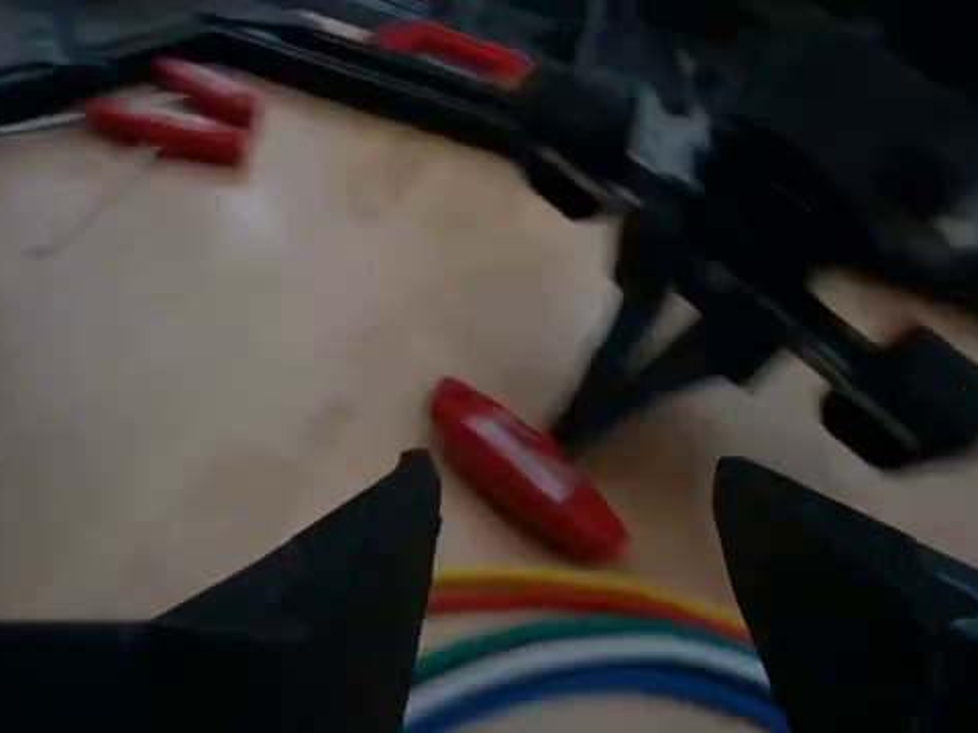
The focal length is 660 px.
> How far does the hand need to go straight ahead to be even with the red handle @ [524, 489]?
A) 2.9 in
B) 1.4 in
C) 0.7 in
A
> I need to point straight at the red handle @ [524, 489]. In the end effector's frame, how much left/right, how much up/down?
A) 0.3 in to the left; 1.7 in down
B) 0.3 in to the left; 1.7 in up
A
